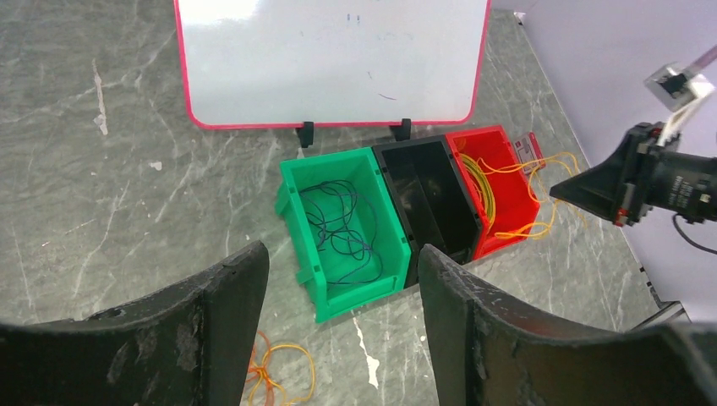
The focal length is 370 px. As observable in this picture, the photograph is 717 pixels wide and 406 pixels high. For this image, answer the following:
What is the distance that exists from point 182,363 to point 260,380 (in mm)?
363

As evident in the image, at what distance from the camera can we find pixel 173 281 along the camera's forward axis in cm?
39.7

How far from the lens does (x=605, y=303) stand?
63.9cm

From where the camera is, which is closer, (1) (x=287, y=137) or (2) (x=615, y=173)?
(2) (x=615, y=173)

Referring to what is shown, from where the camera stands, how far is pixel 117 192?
40.4 cm

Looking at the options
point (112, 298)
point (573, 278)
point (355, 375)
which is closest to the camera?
point (112, 298)

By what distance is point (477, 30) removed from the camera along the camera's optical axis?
533 mm

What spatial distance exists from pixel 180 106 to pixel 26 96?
15.5cm

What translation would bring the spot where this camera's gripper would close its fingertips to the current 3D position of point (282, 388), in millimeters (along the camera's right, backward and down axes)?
(-77, -254, 186)

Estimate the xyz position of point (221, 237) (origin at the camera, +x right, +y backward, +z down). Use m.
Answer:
(-0.162, -0.431, 0.038)

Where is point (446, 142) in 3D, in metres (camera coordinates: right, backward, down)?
(0.124, -0.508, -0.087)

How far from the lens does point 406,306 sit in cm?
49.2

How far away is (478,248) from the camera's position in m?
0.51

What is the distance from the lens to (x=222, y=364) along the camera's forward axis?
0.10m

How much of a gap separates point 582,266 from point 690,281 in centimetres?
24.2

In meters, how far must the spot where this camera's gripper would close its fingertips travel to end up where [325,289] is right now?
0.24

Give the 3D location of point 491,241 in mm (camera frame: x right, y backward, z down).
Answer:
(192, -522, 52)

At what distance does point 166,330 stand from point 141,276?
0.38 m

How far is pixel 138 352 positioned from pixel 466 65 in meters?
0.58

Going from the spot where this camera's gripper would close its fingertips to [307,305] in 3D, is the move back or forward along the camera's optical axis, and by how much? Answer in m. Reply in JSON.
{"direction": "forward", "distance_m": 0.294}

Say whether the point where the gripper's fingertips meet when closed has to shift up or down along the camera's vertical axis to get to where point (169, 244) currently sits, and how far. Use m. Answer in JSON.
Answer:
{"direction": "down", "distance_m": 0.026}

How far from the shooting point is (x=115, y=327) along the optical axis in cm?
6.2

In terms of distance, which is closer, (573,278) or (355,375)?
(355,375)

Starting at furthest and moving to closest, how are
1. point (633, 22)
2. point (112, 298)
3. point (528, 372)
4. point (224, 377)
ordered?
point (633, 22) → point (112, 298) → point (224, 377) → point (528, 372)

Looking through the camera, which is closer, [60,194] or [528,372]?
[528,372]

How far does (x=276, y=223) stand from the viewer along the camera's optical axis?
0.46m

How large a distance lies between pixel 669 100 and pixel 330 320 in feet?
1.37
